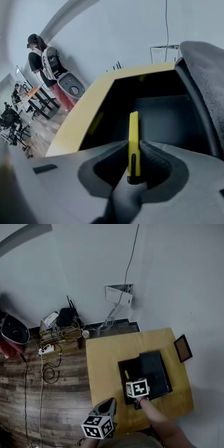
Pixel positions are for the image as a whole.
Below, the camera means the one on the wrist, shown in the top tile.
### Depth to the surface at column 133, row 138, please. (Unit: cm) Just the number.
11.4

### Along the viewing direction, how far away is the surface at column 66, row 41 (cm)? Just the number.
95.3

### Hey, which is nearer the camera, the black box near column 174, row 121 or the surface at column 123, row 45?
black box near column 174, row 121

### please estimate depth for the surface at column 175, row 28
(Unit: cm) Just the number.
33.8

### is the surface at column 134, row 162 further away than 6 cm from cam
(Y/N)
Y

